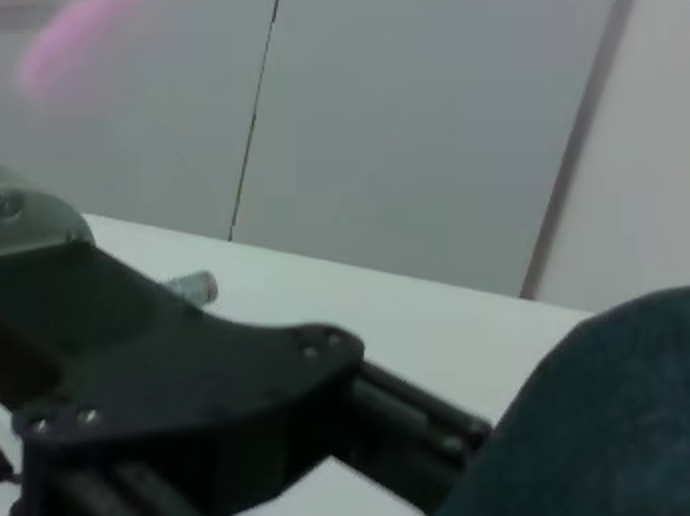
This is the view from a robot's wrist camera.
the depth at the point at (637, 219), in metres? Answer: Approximately 1.124 m
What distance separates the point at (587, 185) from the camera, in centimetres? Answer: Approximately 123.7 cm
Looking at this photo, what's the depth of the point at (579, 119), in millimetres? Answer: Approximately 1276 mm
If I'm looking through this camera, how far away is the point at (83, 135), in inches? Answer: Approximately 50.0 in
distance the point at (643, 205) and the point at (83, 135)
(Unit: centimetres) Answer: Approximately 57.0 cm
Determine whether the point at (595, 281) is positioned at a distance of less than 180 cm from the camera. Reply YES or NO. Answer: YES
